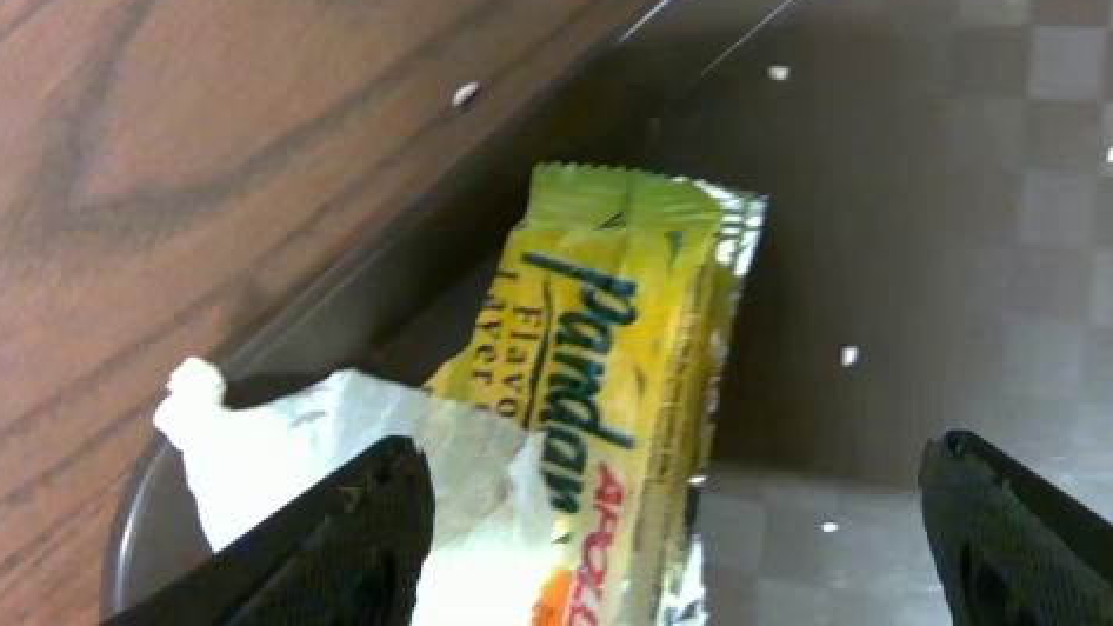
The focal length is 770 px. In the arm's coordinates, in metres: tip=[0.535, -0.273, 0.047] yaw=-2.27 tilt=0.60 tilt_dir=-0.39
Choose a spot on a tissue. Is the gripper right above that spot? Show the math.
Tissue: pixel (264, 450)
Going straight down, the gripper lands at: (694, 437)
Gap right in the image ≈ -0.074 m
Gap up in the image ≈ -0.005 m
Image right, in the arm's axes = (cos(yaw), sin(yaw)) = (cos(-2.27), sin(-2.27)) = (-0.644, -0.765)
Image up, in the arm's axes = (-sin(yaw), cos(yaw)) = (0.765, -0.644)
Move = gap right × image right + gap up × image up = -0.074 × (-0.644, -0.765) + (-0.005) × (0.765, -0.644) = (0.044, 0.060) m
New position = tip + move = (0.535, -0.273) + (0.044, 0.060) = (0.579, -0.213) m
Length of the move = √(0.044² + 0.060²) = 0.074 m
Lined up (within 0.02 m)? 0.074 ≥ 0.02, so no
